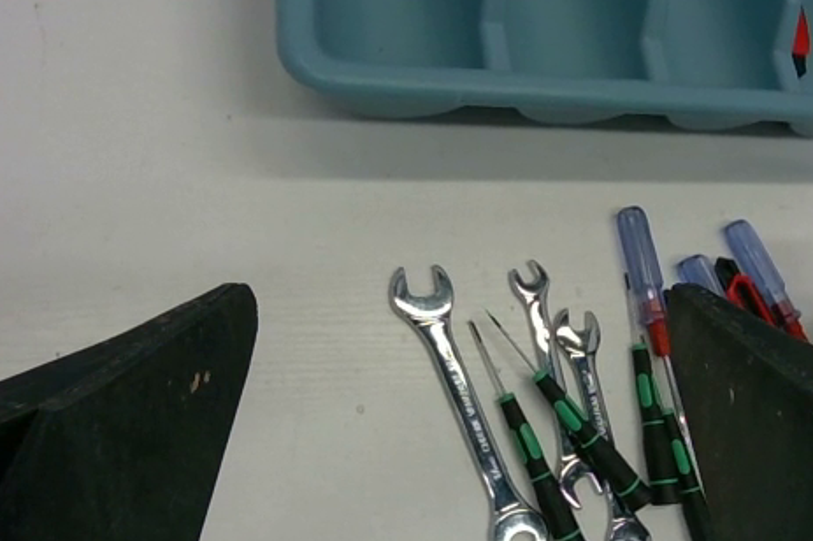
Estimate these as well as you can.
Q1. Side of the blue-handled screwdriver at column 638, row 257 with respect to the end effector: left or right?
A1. right

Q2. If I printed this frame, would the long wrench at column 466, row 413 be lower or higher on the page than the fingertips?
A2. lower

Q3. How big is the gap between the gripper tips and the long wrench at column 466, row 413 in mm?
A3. 259mm

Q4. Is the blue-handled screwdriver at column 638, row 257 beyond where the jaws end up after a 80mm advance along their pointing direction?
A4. yes

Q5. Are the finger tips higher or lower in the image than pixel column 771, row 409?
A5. higher

